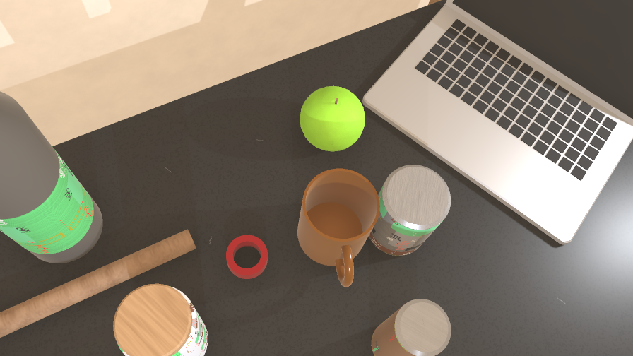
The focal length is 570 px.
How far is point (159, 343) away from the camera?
48.9cm

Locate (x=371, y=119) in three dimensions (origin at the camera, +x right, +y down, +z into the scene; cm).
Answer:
(7.3, -7.9, 75.8)

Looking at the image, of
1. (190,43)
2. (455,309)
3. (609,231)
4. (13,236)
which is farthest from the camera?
(190,43)

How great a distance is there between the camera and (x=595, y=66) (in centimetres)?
75.3

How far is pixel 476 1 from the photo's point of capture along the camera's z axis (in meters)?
0.80

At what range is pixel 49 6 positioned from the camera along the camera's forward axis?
871 mm

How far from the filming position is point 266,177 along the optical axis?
0.71 metres

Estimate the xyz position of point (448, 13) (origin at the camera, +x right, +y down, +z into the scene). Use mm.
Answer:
(191, -238, 825)

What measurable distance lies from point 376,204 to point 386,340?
0.458 ft

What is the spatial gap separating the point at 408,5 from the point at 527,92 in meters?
0.67

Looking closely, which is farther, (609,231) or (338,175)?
(609,231)

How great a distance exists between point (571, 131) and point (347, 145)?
1.021 ft

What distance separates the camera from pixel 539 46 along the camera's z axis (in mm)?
784

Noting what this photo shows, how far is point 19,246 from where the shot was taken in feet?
2.14

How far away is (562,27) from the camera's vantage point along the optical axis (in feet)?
2.45

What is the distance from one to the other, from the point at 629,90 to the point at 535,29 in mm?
145

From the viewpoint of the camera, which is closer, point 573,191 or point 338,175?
point 338,175
